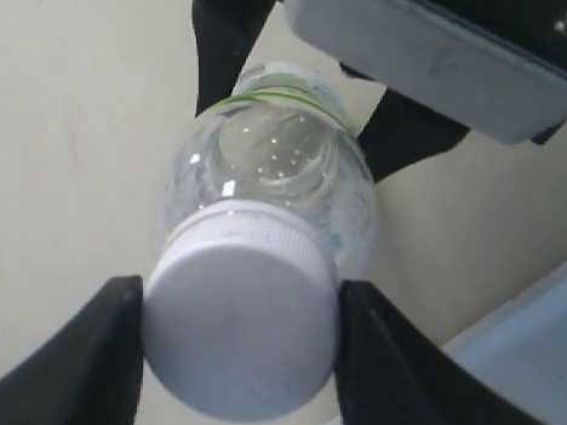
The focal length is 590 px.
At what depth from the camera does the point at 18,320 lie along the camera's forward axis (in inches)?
17.41

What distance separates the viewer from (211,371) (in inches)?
3.30

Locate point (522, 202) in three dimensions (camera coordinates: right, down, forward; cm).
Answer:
(11.3, -0.5, 29.4)

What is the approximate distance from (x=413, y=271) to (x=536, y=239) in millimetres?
60

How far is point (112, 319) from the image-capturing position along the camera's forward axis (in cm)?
9.9

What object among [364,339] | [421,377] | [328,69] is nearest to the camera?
[421,377]

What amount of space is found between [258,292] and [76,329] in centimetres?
3.2

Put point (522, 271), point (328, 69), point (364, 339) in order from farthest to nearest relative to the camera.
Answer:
point (328, 69) > point (522, 271) > point (364, 339)

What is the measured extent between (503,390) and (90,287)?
0.263 meters

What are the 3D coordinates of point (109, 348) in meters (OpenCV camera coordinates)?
(-0.027, 0.021, 0.095)

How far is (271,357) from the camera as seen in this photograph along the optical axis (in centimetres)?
8.8

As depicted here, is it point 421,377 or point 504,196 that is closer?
point 421,377

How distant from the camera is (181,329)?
11.2cm

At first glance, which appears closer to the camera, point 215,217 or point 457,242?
point 215,217

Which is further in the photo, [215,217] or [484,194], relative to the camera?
[484,194]

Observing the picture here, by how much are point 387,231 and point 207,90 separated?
144 mm

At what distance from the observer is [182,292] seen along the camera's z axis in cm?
11.1

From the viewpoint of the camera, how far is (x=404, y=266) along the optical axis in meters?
0.320

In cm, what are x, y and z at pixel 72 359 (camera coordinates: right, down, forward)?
(-3.1, 2.1, 8.7)

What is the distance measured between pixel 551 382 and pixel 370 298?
0.221 metres

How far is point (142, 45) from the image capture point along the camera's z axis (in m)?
0.379

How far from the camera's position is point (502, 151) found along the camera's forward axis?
0.295m

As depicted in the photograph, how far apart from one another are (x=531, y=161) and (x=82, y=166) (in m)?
0.282
